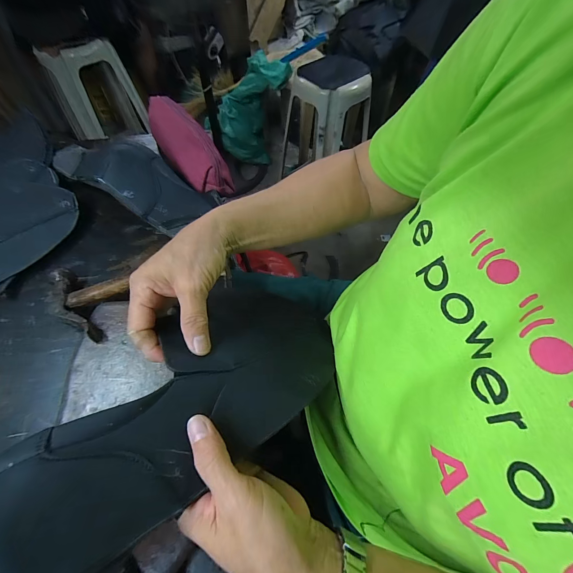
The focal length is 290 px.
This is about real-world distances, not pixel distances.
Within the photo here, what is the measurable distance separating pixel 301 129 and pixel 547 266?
1.41 meters

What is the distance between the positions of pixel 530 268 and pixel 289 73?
1.33m

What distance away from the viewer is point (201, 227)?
25.4cm

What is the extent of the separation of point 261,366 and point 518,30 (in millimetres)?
274

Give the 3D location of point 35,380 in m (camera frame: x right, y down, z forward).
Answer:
(-0.269, 0.101, 0.310)

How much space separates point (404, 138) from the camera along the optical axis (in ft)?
0.82

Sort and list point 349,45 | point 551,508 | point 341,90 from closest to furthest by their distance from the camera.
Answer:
point 551,508, point 341,90, point 349,45

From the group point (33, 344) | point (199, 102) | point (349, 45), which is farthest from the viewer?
point (199, 102)

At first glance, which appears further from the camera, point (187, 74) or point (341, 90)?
point (187, 74)

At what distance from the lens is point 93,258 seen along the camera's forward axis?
0.40 m

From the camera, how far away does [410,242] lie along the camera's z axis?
21.7cm

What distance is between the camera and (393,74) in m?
1.38

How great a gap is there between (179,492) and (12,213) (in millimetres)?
452

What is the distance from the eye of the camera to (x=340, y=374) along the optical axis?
0.29m

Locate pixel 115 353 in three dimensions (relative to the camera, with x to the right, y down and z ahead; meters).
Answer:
(-0.182, 0.071, 0.308)

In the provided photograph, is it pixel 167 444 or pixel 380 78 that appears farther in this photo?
pixel 380 78

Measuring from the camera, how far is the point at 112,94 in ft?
5.51

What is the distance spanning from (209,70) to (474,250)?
5.828ft

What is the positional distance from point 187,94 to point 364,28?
904 millimetres

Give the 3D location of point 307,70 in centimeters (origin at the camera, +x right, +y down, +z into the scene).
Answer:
(7.3, -76.2, 101.8)

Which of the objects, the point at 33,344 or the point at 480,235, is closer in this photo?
the point at 480,235

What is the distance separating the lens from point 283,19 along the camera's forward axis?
1.42 m

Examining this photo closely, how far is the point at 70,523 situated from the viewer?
0.478 feet
